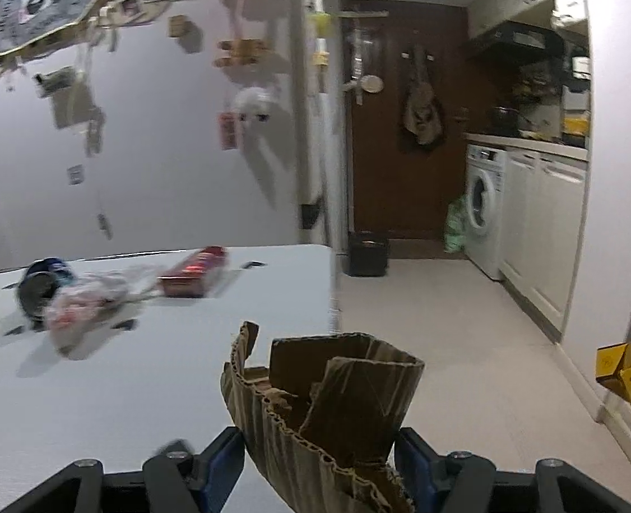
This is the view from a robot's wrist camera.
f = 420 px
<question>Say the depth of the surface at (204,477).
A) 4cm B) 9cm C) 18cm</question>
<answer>B</answer>
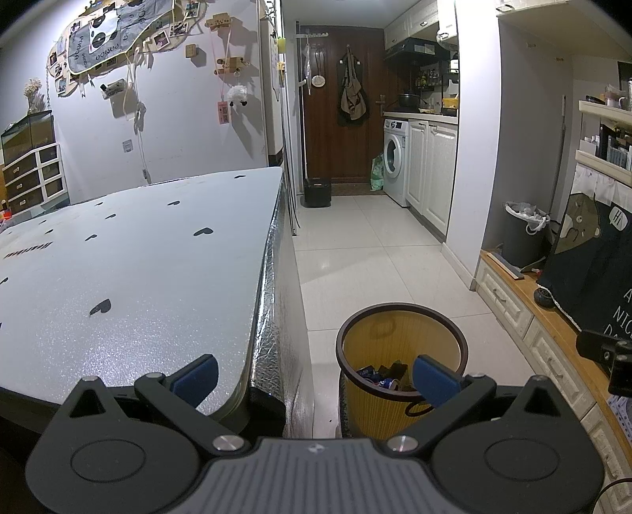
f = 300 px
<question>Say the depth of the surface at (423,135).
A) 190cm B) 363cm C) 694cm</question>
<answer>A</answer>
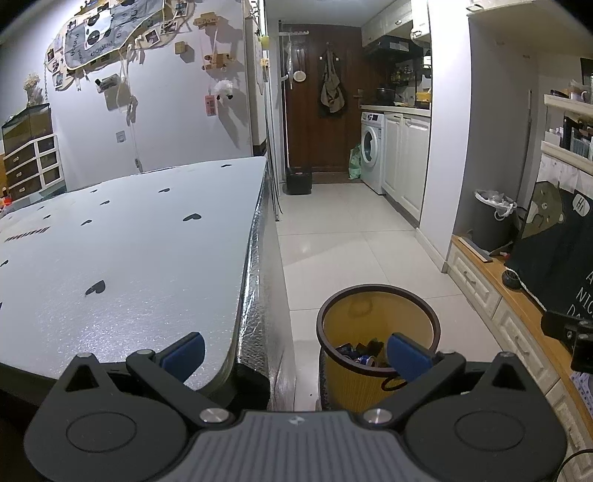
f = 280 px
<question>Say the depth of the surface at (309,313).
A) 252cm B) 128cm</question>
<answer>B</answer>
